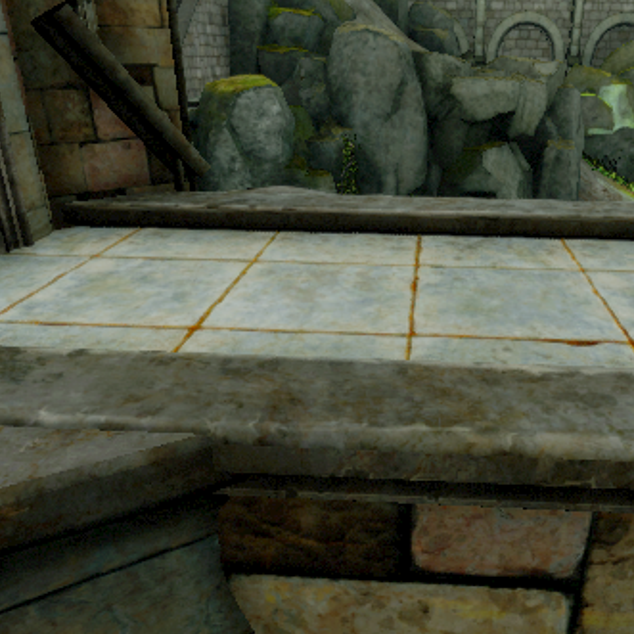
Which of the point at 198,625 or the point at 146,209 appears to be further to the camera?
the point at 146,209

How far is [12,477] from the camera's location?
87.6 inches

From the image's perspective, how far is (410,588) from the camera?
8.86 ft

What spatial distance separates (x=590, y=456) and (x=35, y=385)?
7.48 feet

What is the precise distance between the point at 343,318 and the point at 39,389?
1.76 m

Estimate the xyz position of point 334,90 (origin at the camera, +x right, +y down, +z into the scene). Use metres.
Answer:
(0.65, -7.07, 19.26)

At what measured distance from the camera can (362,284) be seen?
4427mm

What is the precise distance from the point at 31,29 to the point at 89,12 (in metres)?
0.57

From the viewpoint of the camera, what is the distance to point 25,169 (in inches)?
217

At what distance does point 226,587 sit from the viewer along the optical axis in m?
2.87

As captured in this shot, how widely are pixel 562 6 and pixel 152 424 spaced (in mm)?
34205

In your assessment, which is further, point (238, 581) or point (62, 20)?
point (62, 20)

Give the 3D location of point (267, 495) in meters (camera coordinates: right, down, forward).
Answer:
(-0.18, 0.72, 2.52)

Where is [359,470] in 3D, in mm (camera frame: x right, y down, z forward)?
(172, 580, 2318)

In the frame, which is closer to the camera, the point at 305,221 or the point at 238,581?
the point at 238,581

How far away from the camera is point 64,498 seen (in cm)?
224

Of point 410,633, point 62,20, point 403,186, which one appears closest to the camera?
point 410,633

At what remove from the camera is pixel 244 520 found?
269 cm

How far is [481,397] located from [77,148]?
4.83m

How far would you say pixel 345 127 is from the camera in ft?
63.2

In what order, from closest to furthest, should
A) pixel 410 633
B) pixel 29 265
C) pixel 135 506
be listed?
pixel 135 506 < pixel 410 633 < pixel 29 265

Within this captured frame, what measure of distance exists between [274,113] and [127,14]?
1030cm

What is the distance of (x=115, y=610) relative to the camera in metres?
2.66
